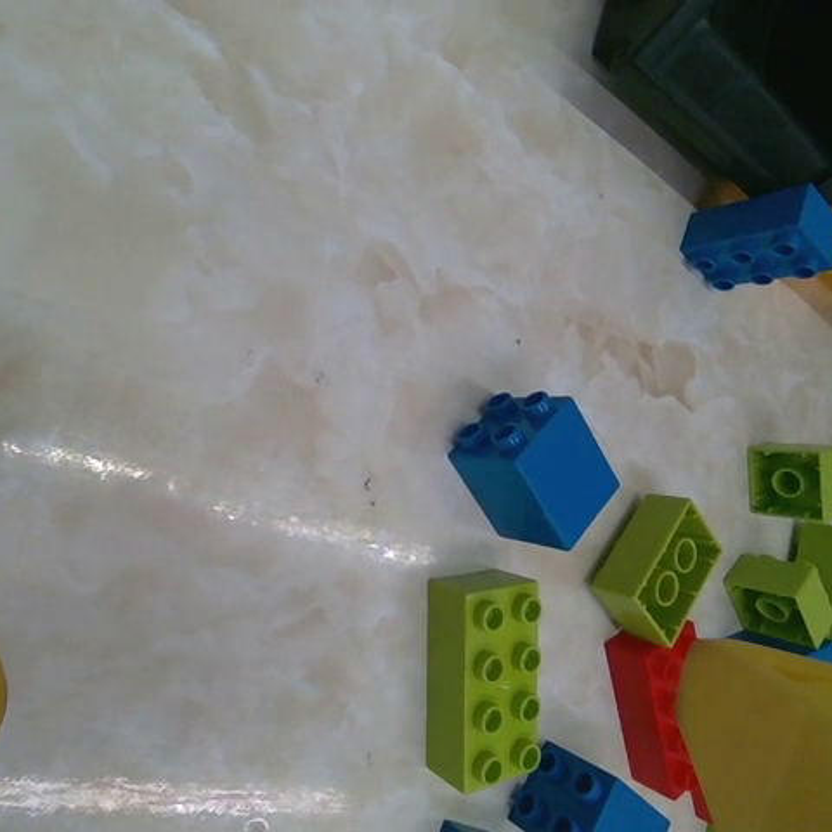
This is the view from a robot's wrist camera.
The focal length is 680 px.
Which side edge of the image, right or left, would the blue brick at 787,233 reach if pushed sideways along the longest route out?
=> left
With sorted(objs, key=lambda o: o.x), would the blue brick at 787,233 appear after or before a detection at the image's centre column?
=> after
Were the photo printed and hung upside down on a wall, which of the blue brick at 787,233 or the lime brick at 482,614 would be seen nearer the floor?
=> the blue brick
